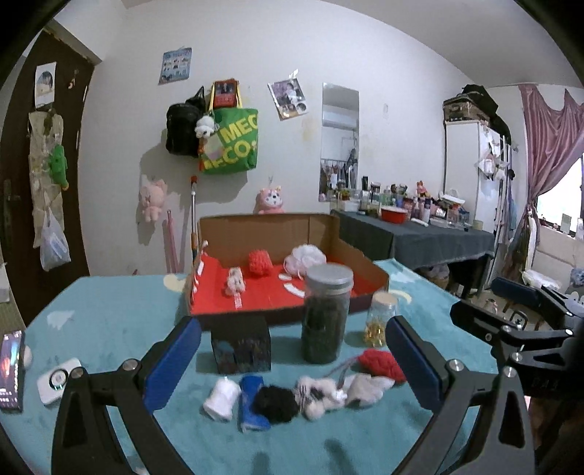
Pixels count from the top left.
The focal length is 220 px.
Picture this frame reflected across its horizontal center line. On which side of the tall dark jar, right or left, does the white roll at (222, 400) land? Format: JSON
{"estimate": "left"}
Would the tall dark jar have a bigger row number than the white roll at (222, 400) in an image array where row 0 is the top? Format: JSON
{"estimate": "no"}
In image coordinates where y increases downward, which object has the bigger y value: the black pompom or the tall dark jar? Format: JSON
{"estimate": "the black pompom"}
